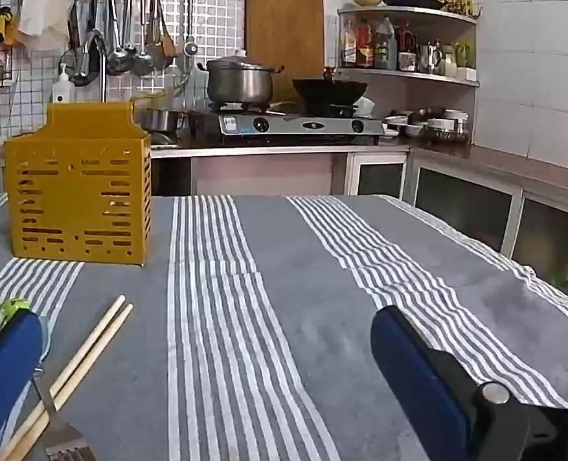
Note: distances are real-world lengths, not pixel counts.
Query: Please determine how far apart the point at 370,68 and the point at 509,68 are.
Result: 0.726 m
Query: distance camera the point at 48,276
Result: 0.336 m
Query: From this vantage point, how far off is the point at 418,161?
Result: 1.522 m
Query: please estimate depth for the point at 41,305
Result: 0.285 m
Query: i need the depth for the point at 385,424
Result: 0.213 m
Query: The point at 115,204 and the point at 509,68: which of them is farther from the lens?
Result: The point at 509,68
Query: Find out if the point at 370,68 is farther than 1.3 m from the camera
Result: Yes
